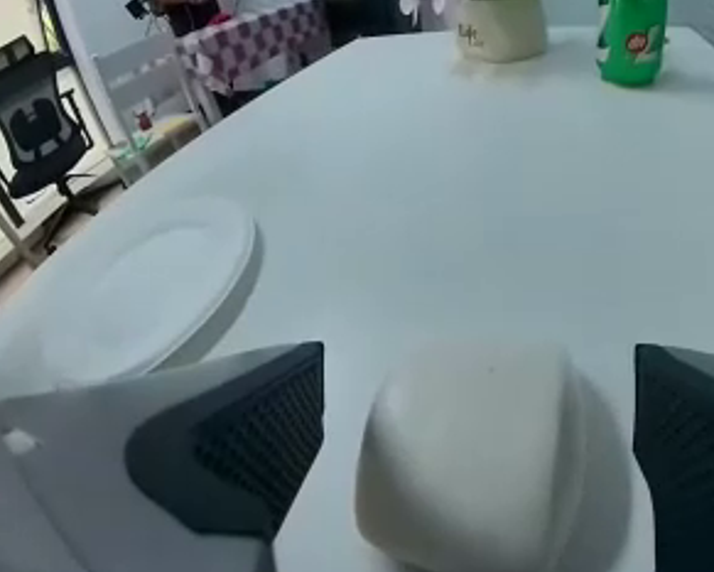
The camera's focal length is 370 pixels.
Operator: distance from camera to the matt white table @ <509, 200> (m)?
Robot: About 0.198 m.
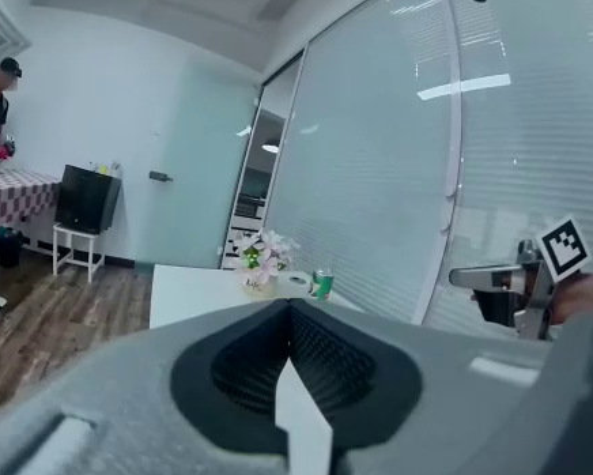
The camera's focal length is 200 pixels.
Operator: distance from camera to point <129, 120> (m)?
Robot: About 1.457 m.
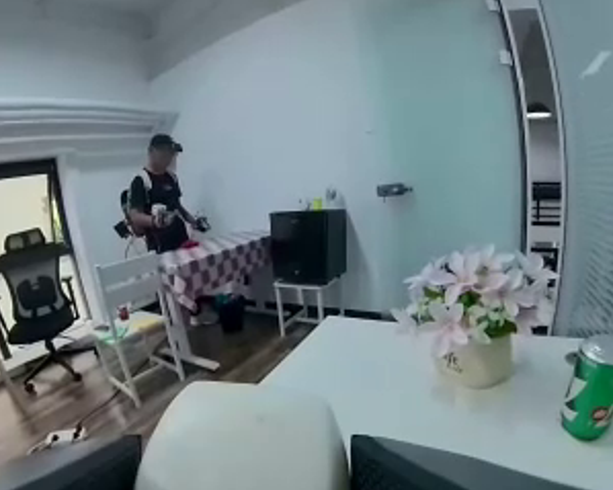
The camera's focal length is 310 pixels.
Operator: distance from camera to point <169, 294> (m)?
Robot: About 1.777 m.
